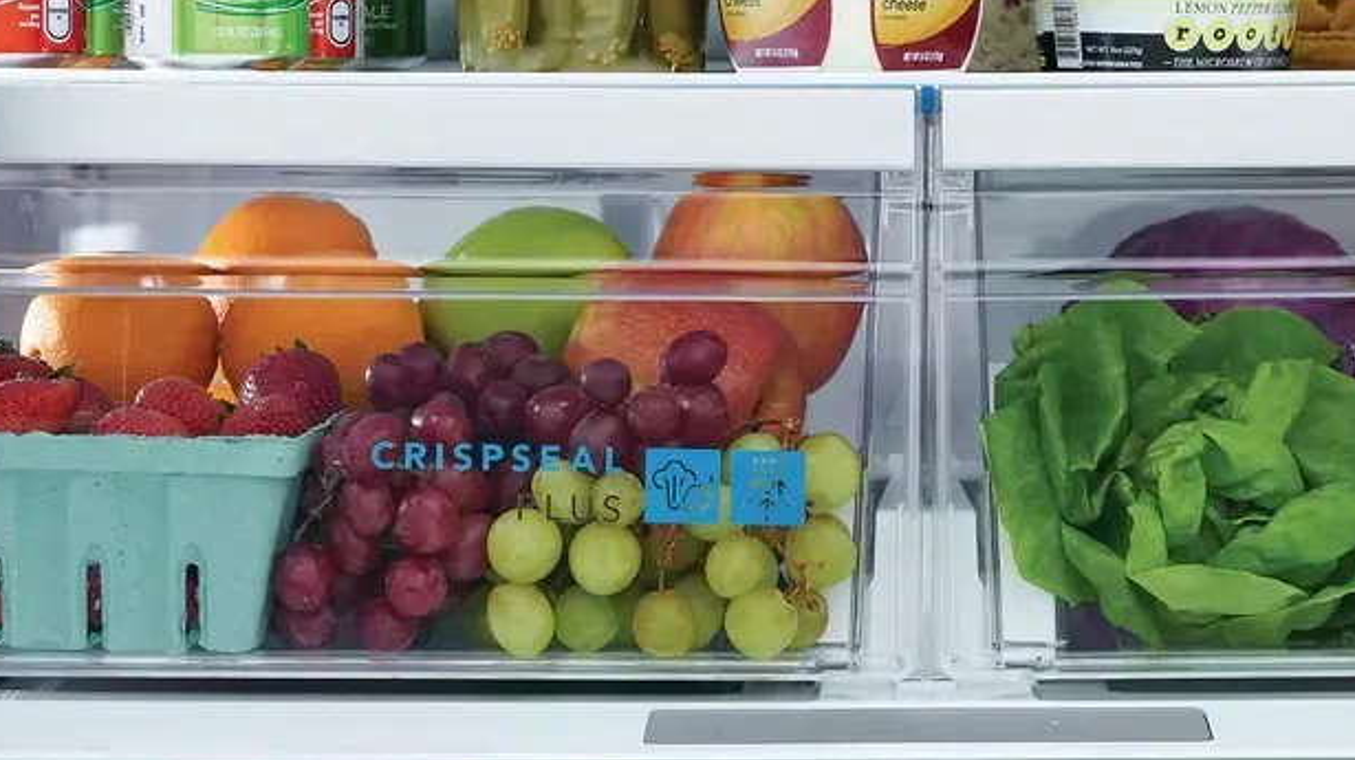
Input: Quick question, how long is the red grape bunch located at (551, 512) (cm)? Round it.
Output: 19 centimeters
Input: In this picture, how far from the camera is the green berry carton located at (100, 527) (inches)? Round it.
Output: 51 inches
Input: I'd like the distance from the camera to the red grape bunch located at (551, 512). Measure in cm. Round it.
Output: 130 centimeters
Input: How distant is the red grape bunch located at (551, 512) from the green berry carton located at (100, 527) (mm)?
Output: 161 millimeters
